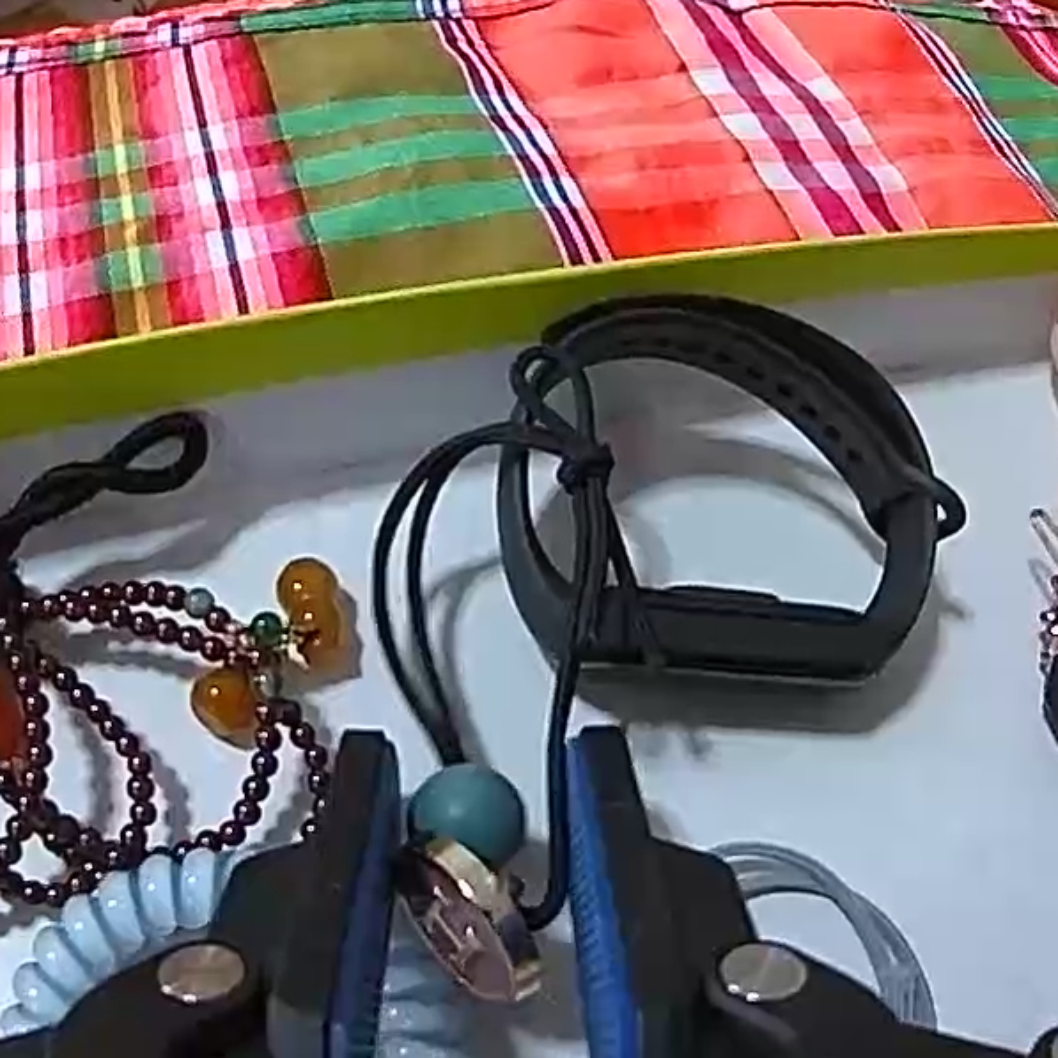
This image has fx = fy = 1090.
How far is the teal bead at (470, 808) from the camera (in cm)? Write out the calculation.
True size ≈ 1.3 cm
Opposite edges: (420, 785), (524, 833)
Size in the image = sqrt((524 - 420)^2 + (833 - 785)^2) = 115 px
Depth = focal length * true size / size in the image = 1090 * 1.3 / 115 = 12.3 cm
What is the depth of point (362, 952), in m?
0.085
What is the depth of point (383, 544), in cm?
15.2
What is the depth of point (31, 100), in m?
0.204
